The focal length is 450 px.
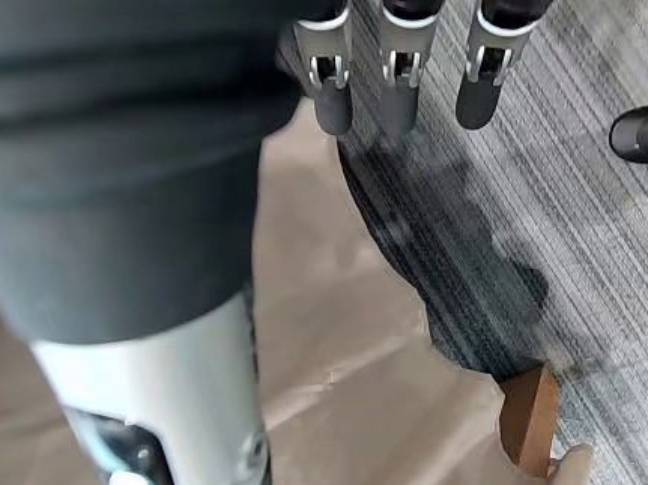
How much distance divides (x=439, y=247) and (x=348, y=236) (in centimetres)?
28.9

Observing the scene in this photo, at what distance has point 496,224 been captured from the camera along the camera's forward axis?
61.4 centimetres

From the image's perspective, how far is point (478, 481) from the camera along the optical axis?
1.125 ft

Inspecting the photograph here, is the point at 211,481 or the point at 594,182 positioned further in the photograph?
the point at 594,182

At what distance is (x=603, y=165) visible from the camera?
1.800 feet

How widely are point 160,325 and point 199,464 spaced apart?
0.023 m

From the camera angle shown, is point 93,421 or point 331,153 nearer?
point 93,421

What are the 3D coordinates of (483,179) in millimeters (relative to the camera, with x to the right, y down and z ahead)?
(222, -88, 612)

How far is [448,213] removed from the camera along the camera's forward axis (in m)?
0.641

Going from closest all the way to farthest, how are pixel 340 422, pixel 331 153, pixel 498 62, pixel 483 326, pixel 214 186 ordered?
pixel 214 186, pixel 498 62, pixel 340 422, pixel 331 153, pixel 483 326

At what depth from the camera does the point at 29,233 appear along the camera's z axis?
5.3 centimetres

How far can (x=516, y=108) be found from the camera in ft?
1.908

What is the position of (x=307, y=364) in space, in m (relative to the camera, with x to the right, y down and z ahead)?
(-0.011, 0.083, 0.313)

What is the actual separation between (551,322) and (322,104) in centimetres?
56.7

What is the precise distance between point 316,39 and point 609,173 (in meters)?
0.556

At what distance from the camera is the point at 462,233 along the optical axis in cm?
63.7

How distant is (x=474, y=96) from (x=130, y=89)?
0.423 feet

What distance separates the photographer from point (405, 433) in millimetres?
310

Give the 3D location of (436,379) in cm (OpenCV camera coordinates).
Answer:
(9.1, 11.0, 36.1)

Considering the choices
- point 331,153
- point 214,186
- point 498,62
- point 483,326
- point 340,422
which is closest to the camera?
point 214,186

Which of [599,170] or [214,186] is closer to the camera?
[214,186]

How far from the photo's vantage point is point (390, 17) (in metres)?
0.132

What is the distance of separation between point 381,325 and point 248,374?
0.998ft
